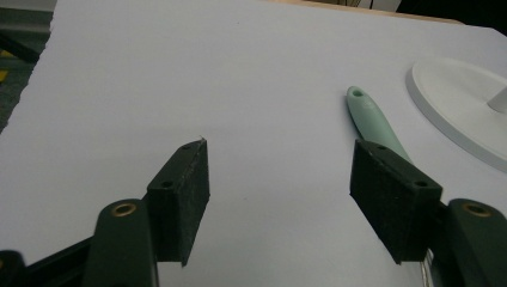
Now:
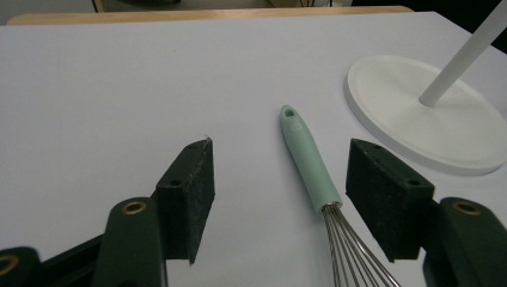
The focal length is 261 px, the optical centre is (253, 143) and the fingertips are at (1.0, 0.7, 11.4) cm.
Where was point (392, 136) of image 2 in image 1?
[464, 133]
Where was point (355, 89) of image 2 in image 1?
[421, 84]
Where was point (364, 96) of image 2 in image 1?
[430, 92]
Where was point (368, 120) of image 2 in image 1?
[437, 114]
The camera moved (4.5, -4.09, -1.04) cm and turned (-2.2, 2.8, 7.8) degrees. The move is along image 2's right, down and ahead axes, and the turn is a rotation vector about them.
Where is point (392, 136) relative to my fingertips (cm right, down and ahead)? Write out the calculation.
In image 1: (464, 133)
Lens distortion: small
Without the rotation = (464, 133) rotated by (2.2, -2.8, -7.8) degrees = (441, 97)
Disparity in x = 441 − 392 = 49 px
Pixels from centre = 441 − 253 = 188 px
Depth = (focal length × move right − pixels from centre × move ahead) ÷ disparity = (261 × 4.5 − 188 × (-1.04)) ÷ 49 = (1174.5 − (-195.52)) ÷ 49 = 1370.02 ÷ 49 = 28.0 cm
Right of the camera ≈ 15.1 cm
Down from the camera ≈ -0.7 cm
Offset = (right, down, depth) − fingertips = (15.1, -0.7, 28.0) − (1.0, 0.7, 11.4) = (14.1, -1.4, 16.6) cm
If I closed now, would that point be between the fingertips? no
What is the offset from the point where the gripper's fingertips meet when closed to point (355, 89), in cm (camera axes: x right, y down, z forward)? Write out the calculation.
In image 1: (421, 84)
Lens distortion: small
Without the rotation = (421, 84) rotated by (2.2, -2.8, -7.8) degrees = (395, 54)
Disparity in x = 395 − 355 = 40 px
Pixels from centre = 395 − 253 = 142 px
Depth = (focal length × move right − pixels from centre × move ahead) ÷ disparity = (261 × 4.5 − 142 × (-1.04)) ÷ 40 = (1174.5 − (-147.68)) ÷ 40 = 1322.18 ÷ 40 = 33.1 cm
Right of the camera ≈ 13.0 cm
Down from the camera ≈ -7.0 cm
Offset = (right, down, depth) − fingertips = (13.0, -7.0, 33.1) − (1.0, 0.7, 11.4) = (12.0, -7.7, 21.7) cm
If I closed now, would that point be between the fingertips? no
